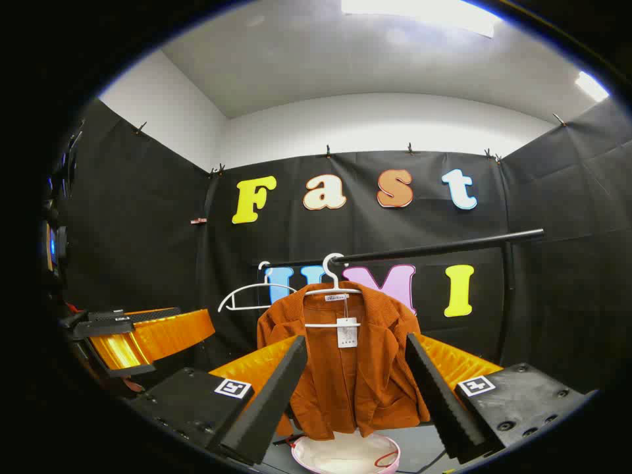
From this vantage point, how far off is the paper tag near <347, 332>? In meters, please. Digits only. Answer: 0.450
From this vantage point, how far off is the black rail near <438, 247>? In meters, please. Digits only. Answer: 0.298
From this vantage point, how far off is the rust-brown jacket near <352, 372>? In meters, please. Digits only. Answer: 0.418
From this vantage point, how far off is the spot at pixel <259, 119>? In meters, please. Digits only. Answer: 1.868
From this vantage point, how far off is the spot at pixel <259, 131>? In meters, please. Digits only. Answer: 1.800
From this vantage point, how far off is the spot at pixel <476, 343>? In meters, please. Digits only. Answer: 0.700
